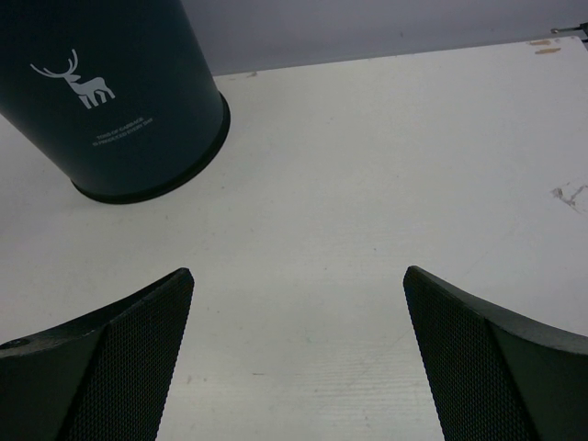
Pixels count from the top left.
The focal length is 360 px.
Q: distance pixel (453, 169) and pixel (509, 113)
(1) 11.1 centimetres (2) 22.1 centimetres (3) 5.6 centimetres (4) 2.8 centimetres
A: 1
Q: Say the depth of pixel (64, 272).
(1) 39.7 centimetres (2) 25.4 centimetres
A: 1
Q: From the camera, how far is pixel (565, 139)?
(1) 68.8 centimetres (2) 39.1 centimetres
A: 2
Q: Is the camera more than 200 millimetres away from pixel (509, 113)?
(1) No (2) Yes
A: 2
